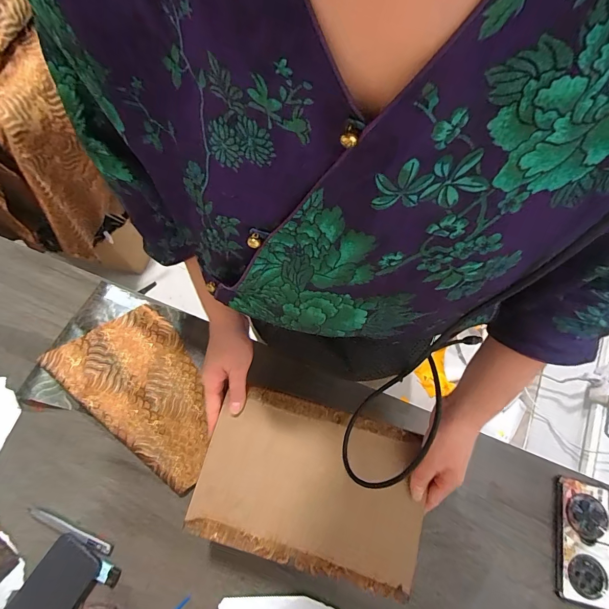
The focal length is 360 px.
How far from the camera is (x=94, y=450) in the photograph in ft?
1.988

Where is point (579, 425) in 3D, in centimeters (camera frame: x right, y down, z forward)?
(75.2, 33.1, 97.4)

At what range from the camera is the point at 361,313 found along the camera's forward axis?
0.956 ft

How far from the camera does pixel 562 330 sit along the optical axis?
340mm

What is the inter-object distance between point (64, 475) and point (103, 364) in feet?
0.608

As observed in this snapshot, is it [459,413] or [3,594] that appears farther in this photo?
[3,594]

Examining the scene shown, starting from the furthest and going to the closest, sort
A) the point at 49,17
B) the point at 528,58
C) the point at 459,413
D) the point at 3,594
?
the point at 3,594, the point at 459,413, the point at 49,17, the point at 528,58

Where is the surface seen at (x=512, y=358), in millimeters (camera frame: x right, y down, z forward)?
(220, 57, 375)

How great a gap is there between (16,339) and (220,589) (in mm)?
547

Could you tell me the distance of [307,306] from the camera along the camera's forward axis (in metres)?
0.301

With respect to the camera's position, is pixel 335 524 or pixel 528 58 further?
pixel 335 524

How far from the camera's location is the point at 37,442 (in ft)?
1.946

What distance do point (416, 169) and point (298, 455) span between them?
0.370 m

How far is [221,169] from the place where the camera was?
213 mm

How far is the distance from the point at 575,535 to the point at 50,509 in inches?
31.80

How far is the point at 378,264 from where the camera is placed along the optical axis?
9.25 inches

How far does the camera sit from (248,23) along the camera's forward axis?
0.509 feet

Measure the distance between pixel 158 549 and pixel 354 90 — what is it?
0.651m

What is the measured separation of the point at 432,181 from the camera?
0.185 meters

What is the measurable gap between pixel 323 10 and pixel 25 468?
2.430 feet

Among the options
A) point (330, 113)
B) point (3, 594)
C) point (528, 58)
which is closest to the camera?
point (528, 58)

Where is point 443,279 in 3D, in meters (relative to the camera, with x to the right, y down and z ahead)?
(0.089, -0.016, 0.226)

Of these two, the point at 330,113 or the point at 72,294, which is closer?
the point at 330,113
